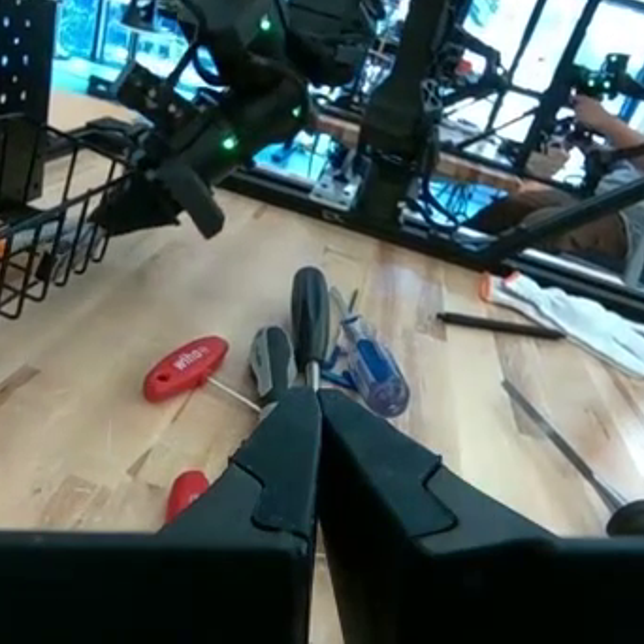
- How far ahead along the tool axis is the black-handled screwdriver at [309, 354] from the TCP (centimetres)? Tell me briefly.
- 24.7 cm ahead.
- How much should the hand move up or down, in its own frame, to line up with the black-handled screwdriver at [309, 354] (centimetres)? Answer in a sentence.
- Move 9.8 cm down.
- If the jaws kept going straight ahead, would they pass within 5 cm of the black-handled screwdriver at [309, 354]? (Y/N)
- N
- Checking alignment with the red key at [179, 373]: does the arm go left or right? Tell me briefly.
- Left, that's it.
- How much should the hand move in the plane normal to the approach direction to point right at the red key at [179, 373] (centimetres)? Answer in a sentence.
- The gripper should go 5.6 cm left and 9.7 cm down.
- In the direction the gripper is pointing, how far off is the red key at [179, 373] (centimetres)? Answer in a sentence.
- The red key at [179, 373] is 21.7 cm ahead.
